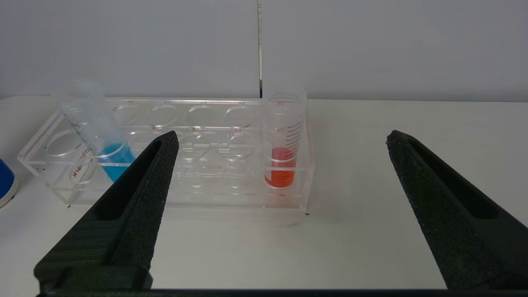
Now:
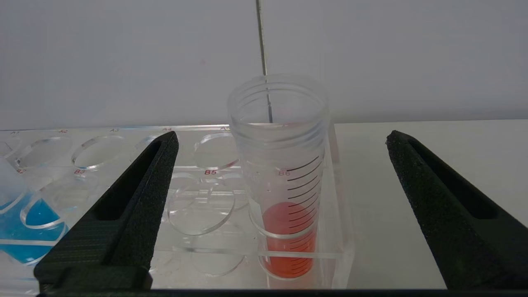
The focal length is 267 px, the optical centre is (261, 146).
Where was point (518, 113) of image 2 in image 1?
[431, 96]
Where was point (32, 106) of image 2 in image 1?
[67, 76]
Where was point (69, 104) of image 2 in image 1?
[100, 75]
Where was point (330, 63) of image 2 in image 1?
[307, 56]
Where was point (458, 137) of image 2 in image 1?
[392, 111]
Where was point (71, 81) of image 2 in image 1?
[105, 58]
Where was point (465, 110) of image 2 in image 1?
[398, 92]
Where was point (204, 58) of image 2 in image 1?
[216, 47]
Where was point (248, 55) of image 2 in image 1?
[249, 47]
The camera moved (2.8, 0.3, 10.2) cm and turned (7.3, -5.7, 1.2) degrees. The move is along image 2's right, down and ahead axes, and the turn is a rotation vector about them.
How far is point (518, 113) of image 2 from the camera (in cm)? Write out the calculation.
Same point in image 1: (431, 96)
Lens distortion: small
With the camera's turn undone = (431, 96) rotated by (-7.3, 5.7, -1.2) degrees = (467, 124)
Shift in x = 467 - 518 = -51 px
Pixels from centre = 467 - 261 = 206 px
Depth = (focal length * move right - pixels from centre * move ahead) / shift = (267 * 2.8 - 206 * 10.2) / (-51) = (747.6 - 2101.2) / (-51) = -1353.6 / (-51) = 26.5 cm
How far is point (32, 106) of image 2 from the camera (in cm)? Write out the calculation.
Same point in image 1: (67, 76)
Lens distortion: small
With the camera's turn undone = (67, 76) rotated by (-7.3, 5.7, -1.2) degrees = (108, 118)
Shift in x = 108 - 32 = 76 px
Pixels from centre = 108 - 261 = -153 px
Depth = (focal length * move right - pixels from centre * move ahead) / shift = (267 * 2.8 - (-153) * 10.2) / 76 = (747.6 - (-1560.6)) / 76 = 2308.2 / 76 = 30.4 cm
